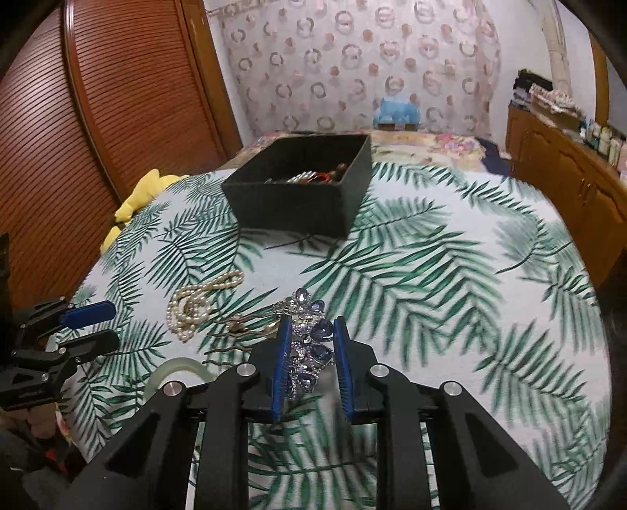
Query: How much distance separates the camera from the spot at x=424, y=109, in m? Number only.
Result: 1.492
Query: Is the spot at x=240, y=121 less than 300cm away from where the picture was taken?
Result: Yes.
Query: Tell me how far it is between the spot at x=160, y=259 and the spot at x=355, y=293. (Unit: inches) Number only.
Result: 9.3
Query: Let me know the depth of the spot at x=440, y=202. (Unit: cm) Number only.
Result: 22.9
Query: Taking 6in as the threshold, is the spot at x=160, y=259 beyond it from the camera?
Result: Yes.
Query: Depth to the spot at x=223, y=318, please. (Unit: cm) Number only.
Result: 18.3
